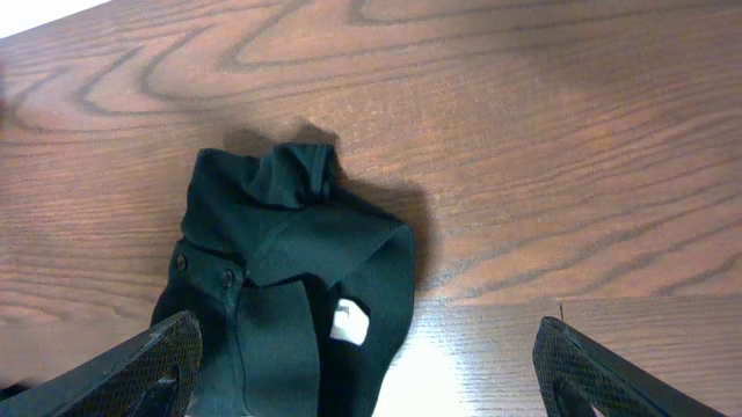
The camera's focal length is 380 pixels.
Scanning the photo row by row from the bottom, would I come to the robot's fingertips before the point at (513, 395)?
no
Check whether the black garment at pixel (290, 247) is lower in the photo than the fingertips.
no
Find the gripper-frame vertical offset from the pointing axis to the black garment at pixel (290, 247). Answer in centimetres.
7.2 down
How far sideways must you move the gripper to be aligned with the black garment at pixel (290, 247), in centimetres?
5.8 left
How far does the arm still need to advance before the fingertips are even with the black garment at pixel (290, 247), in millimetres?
169
